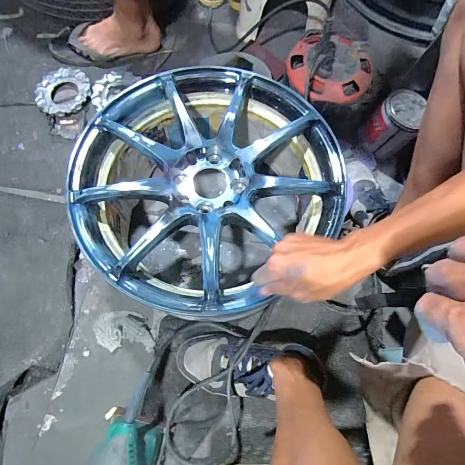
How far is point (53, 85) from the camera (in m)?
0.737
